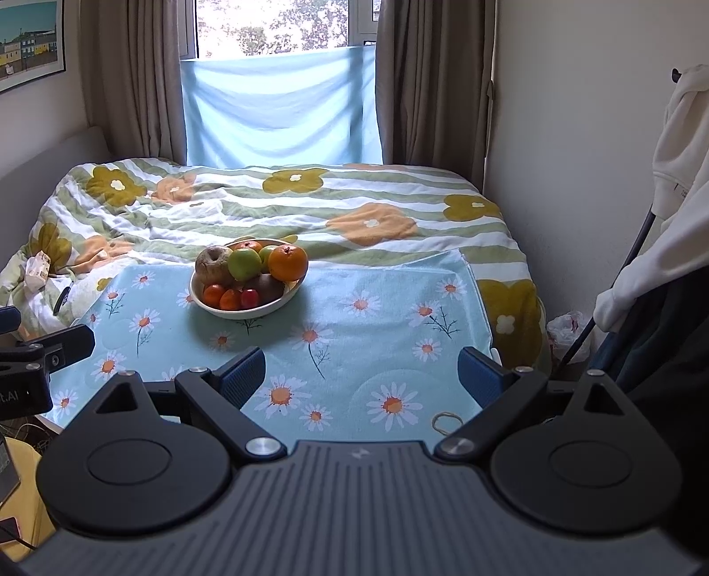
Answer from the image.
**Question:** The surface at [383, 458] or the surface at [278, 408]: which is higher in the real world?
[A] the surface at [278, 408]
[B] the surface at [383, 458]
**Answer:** [B] the surface at [383, 458]

